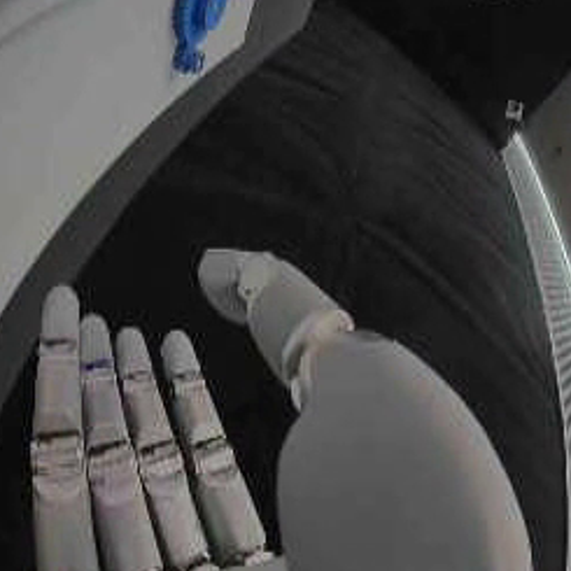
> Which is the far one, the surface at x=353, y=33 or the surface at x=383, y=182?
Ranking the surface at x=353, y=33 and the surface at x=383, y=182 by depth, the farther comes out as the surface at x=353, y=33.
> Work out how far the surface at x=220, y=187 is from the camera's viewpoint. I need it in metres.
The distance from the camera to the surface at x=220, y=187 comes out to 0.88 meters.
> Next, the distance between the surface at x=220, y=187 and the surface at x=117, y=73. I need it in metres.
The vector from the surface at x=220, y=187 to the surface at x=117, y=73 has a length of 0.71 meters.
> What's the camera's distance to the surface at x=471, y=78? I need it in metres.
Looking through the camera, the surface at x=471, y=78 is about 2.39 meters away.
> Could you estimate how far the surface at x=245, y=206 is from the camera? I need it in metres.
By my estimate, the surface at x=245, y=206 is 0.88 meters from the camera.
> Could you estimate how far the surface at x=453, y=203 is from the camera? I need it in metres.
The surface at x=453, y=203 lies at roughly 1.46 meters from the camera.
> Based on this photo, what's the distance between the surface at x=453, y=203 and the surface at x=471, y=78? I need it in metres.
The segment joining the surface at x=453, y=203 and the surface at x=471, y=78 has a length of 1.71 meters.
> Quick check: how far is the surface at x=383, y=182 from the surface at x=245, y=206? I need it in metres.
A straight line from the surface at x=383, y=182 to the surface at x=245, y=206 would be 0.62 meters long.
